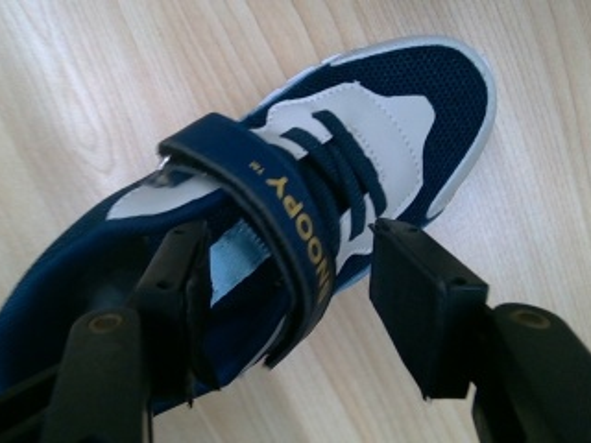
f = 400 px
- So how far away from us is the spot at pixel (394, 107) in this picture? No need to be exact. Write numbers in words.
- Eighteen centimetres
- what is distance of the blue strap at (274, 196) to the camera
No need to be exact. Write numbers in words.
- Eleven centimetres
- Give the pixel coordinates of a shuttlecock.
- No shuttlecock in view
